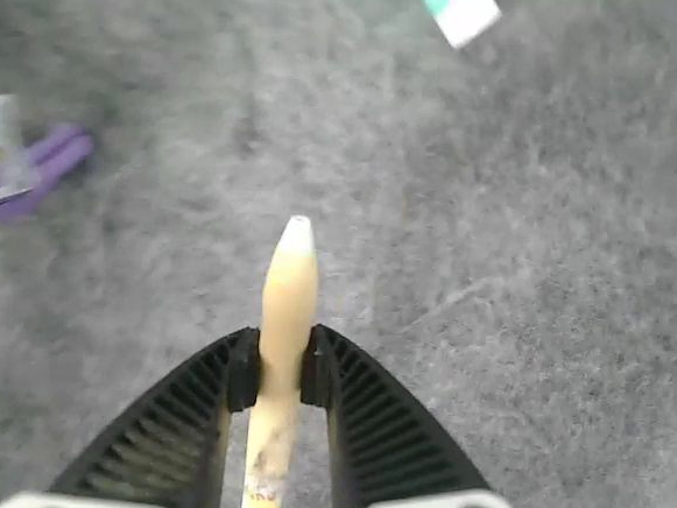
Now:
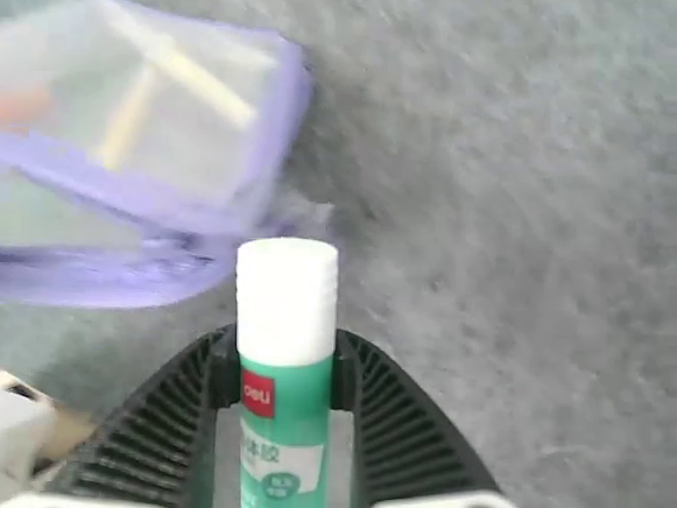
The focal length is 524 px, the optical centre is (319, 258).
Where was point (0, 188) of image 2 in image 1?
out of view
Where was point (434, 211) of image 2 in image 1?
[211, 47]
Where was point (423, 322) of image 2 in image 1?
[252, 198]
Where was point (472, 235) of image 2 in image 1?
[271, 63]
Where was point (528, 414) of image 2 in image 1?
[411, 262]
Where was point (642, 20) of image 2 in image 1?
out of view
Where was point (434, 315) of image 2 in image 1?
[261, 185]
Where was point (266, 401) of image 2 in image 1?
moved
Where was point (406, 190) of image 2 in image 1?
[164, 31]
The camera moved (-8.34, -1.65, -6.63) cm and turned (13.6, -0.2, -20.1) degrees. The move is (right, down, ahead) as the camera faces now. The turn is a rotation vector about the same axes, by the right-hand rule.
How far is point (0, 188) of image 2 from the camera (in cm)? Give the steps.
Match in image 1: out of view, so can't triangulate
Estimated depth ≈ 31.0 cm
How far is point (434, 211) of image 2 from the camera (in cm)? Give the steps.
Match in image 1: (211, 47)
Lens distortion: small
Without the rotation = (211, 47) rotated by (-13.6, 0.2, 20.1) degrees = (273, 157)
Shift in x = 273 − 434 = -161 px
Pixels from centre = 273 − 319 = -46 px
Depth = (focal length × move right − pixels from centre × move ahead) ÷ shift = (524 × (-8.34) − (-46) × (-6.63)) ÷ (-161) = (-4370.16 − 304.98) ÷ (-161) = -4675.14 ÷ (-161) = 29.0 cm
